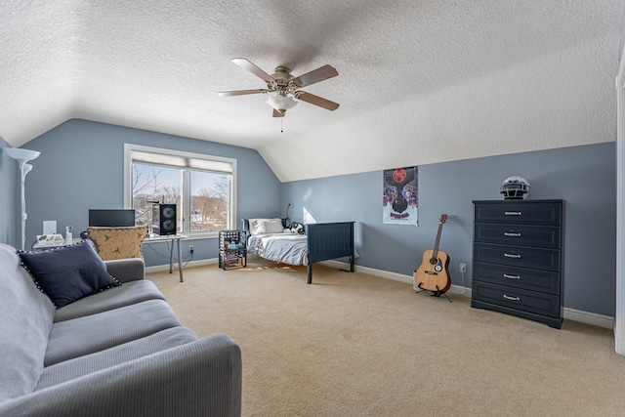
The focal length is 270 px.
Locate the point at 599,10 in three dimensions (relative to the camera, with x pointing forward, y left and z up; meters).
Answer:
(1.69, -1.80, 1.24)

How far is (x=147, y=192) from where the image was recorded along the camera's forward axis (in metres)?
4.59

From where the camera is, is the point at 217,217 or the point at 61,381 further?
the point at 217,217

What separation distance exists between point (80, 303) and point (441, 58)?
3261 millimetres

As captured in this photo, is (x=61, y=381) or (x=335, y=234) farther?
(x=335, y=234)

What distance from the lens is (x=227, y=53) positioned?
2275 mm

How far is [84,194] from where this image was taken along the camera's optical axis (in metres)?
3.95

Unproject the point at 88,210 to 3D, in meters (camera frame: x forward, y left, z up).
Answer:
(3.94, 3.29, -0.03)

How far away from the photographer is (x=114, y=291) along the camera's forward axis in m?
1.98

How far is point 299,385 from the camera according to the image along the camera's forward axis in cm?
169

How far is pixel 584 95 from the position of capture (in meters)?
2.38

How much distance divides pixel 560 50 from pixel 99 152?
18.1 feet

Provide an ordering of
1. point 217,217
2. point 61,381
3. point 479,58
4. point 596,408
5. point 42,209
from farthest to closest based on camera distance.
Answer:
1. point 217,217
2. point 42,209
3. point 479,58
4. point 596,408
5. point 61,381

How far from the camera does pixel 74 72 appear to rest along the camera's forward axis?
2.49 m

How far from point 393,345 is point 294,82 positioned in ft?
7.69

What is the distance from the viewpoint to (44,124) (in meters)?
3.30

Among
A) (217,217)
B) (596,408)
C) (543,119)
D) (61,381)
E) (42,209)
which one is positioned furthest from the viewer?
(217,217)

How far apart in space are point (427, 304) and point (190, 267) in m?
3.96

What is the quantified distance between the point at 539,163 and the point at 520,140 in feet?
1.07

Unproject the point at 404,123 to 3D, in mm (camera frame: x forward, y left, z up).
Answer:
(3477, -1193, 1099)

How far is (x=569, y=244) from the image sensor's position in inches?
109

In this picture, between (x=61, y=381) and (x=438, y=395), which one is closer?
(x=61, y=381)

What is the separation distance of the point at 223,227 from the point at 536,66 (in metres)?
5.18
